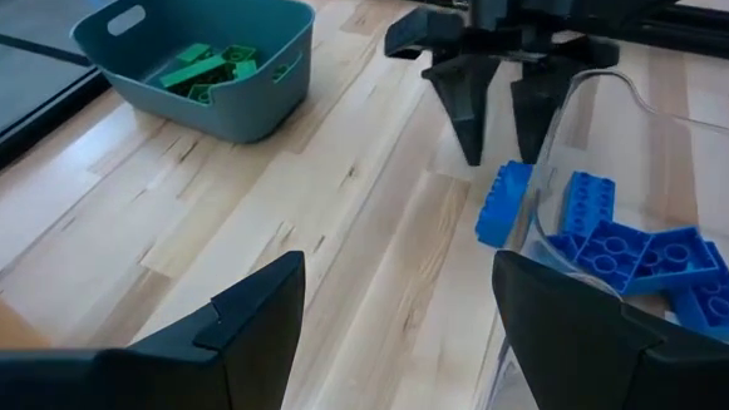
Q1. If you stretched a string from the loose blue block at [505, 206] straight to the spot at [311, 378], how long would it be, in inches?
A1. 7

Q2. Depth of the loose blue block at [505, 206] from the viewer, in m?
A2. 0.30

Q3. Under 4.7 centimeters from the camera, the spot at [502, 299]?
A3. no

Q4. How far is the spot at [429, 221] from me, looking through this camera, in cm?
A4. 33

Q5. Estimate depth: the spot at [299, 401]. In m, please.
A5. 0.25

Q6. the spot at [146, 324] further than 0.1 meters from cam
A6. yes

